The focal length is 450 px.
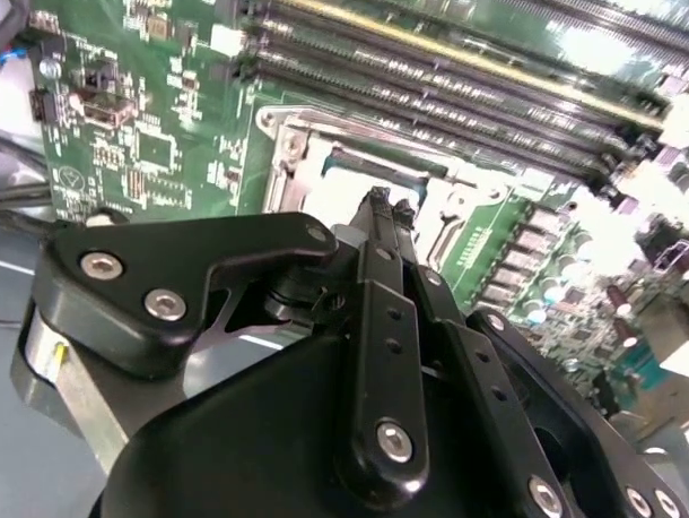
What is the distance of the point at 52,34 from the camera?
0.16 meters

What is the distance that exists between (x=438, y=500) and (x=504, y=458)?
0.039ft

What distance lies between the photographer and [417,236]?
0.19 metres

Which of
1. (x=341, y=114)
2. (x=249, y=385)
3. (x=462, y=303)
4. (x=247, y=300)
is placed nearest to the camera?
(x=249, y=385)

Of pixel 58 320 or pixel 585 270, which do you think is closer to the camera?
pixel 58 320

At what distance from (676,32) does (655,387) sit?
0.16 meters

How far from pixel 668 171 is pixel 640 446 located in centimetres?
13.4

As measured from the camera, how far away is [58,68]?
6.80 inches

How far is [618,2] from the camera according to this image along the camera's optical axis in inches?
5.28

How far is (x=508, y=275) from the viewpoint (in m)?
0.20

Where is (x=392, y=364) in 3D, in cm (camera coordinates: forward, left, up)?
(7.7, -0.8, -1.8)

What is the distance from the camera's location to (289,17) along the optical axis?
0.482 ft

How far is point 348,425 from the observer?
64 millimetres

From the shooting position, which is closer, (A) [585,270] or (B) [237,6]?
(B) [237,6]

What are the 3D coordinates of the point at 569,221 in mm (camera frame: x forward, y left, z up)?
(183, -93, 16)

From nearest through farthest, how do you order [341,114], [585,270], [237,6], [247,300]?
[247,300] → [237,6] → [341,114] → [585,270]

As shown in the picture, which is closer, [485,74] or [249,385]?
[249,385]

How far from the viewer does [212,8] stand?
15.3cm

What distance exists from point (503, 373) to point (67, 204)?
214 mm

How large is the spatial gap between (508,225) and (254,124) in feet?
0.37

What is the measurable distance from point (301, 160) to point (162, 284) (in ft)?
0.36

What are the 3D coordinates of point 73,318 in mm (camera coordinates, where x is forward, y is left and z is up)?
(69, 42, -9)

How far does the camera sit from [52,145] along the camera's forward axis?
196 millimetres
